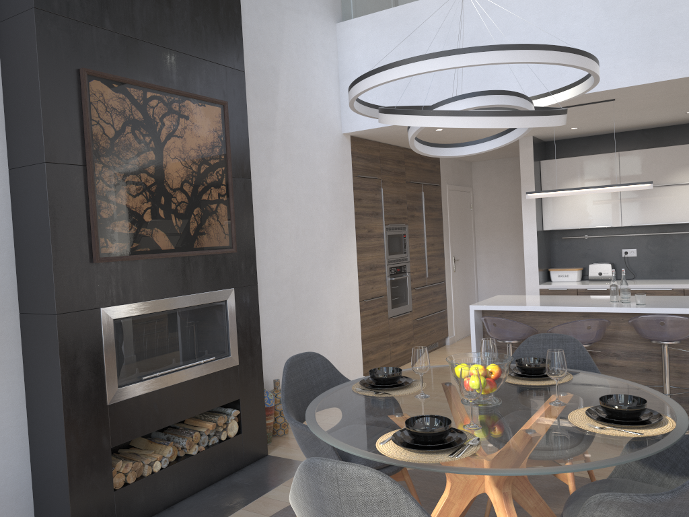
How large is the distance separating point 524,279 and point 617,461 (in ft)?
22.7

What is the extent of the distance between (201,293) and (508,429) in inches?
85.6

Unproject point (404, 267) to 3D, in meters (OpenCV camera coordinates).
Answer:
(0.69, 0.10, 6.84)

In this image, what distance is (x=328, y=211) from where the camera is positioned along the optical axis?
18.1 ft

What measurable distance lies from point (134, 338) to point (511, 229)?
6419 millimetres

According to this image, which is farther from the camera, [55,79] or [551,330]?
[551,330]

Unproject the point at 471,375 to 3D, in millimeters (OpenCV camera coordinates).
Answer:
(460, 426, 2163)

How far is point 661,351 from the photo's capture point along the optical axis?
4366 mm

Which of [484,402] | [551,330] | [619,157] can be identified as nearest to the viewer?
[484,402]

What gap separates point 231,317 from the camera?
392cm

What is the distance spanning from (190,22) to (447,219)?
493 cm

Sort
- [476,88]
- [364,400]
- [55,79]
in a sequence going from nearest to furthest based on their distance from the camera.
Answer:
[364,400] → [55,79] → [476,88]

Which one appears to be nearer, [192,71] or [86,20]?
[86,20]

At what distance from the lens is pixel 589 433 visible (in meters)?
2.07

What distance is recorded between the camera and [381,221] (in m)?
6.40

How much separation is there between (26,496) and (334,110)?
400 cm

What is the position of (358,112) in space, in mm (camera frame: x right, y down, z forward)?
(64, -647, 2640)

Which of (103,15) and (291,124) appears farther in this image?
(291,124)

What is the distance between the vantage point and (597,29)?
4.52 m

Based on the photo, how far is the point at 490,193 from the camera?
8.69 metres

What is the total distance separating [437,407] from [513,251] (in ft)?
21.2

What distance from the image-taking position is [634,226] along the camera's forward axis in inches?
261

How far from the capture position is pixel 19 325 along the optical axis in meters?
3.06
